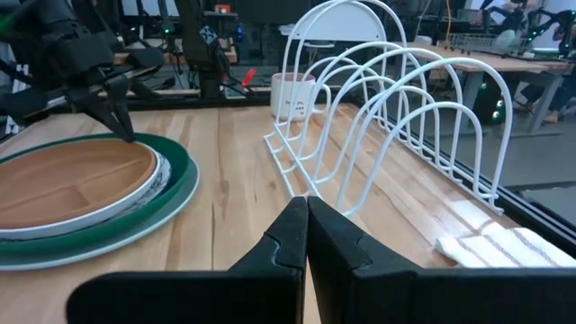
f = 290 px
Prompt: Left or right: which way does the small brown divided plate at (x=70, y=178) travel to reach the white rack at (x=340, y=21) in this shot?
Response: Right

Prompt: Say whether the white rack at (x=340, y=21) appears up or down from the small brown divided plate at (x=70, y=178) in the image.
Response: Up

Prompt: Would a 110 millimetres forward shift leave the gripper's fingertips short of the small brown divided plate at (x=70, y=178)? Write 1 for yes and 0 for no.
Response: 1

